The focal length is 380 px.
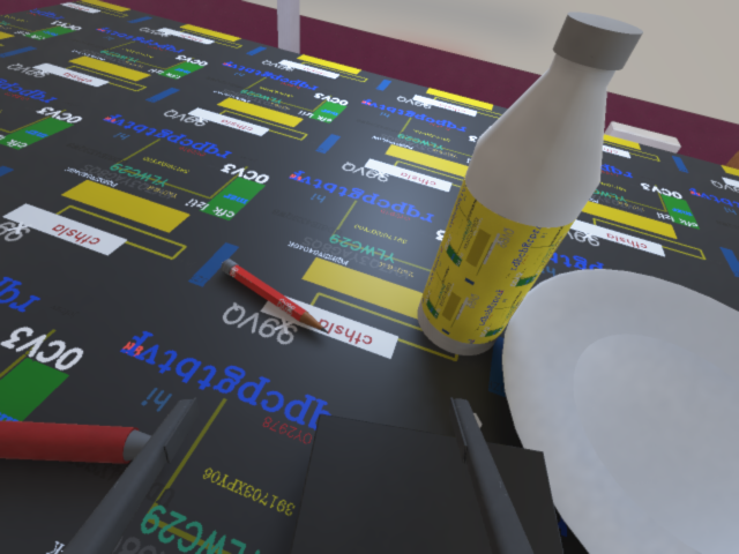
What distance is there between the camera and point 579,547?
20.1 centimetres

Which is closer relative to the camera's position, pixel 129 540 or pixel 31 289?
pixel 129 540

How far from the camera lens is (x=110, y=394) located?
223 mm

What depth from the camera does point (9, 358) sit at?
0.755 feet

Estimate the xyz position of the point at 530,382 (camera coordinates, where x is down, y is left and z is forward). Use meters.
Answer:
(0.069, -0.106, 0.249)

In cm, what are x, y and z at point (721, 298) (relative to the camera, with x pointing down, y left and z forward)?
(2.0, -33.4, 36.0)

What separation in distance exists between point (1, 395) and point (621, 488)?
0.360 m

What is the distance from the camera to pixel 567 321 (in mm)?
298

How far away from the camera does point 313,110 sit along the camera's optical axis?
524 millimetres

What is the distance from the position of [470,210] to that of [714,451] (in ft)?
0.748

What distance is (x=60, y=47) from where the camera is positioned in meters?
0.555

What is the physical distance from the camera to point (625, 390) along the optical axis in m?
0.269

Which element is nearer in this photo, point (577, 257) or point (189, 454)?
point (189, 454)

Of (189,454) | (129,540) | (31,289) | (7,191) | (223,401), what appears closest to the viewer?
(129,540)

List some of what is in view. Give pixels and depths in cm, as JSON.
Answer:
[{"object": "pencil", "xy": [270, 294], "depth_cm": 27.8}, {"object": "marker", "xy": [69, 442], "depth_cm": 18.8}, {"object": "plate", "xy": [631, 409], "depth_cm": 25.9}, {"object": "bottle", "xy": [524, 188], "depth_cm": 17.8}]

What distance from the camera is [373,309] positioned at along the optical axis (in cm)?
29.4

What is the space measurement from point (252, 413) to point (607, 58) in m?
0.247

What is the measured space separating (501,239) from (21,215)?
37.6 cm
